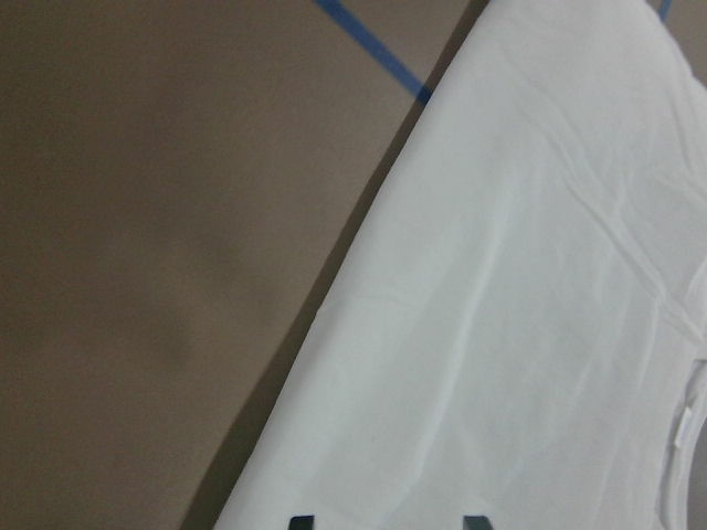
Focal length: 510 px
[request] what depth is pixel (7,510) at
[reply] 0.179 metres.
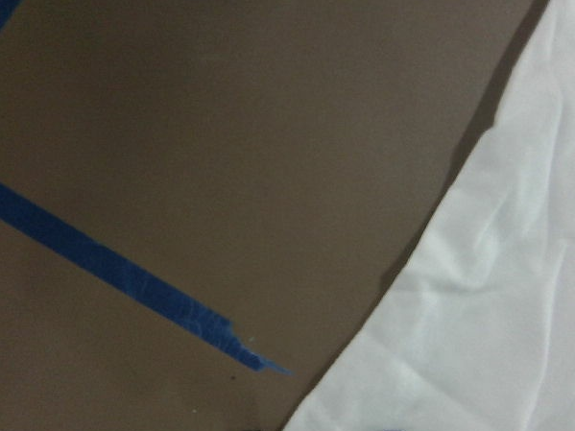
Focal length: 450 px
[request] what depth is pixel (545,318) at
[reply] 0.160 metres.
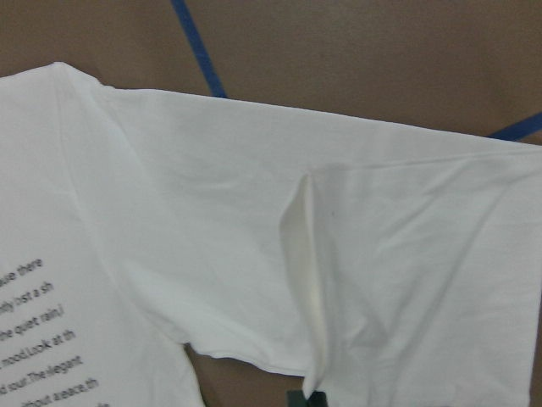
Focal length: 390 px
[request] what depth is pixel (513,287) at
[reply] 0.252 metres.
